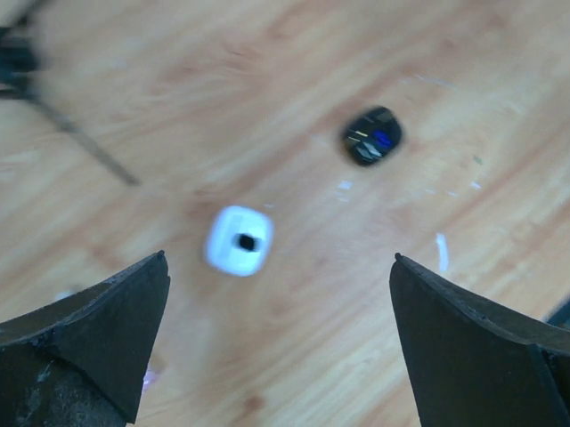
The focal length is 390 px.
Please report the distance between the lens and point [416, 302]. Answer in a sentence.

From the viewpoint of this photo, point [416, 302] is 0.121 meters away.

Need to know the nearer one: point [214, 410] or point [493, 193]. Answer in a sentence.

Between point [214, 410] and point [493, 193], the one more in the foreground is point [214, 410].

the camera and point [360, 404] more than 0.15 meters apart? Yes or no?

yes

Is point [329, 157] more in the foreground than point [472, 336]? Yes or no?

no

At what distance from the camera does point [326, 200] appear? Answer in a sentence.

Looking through the camera, point [326, 200] is about 0.338 meters away.

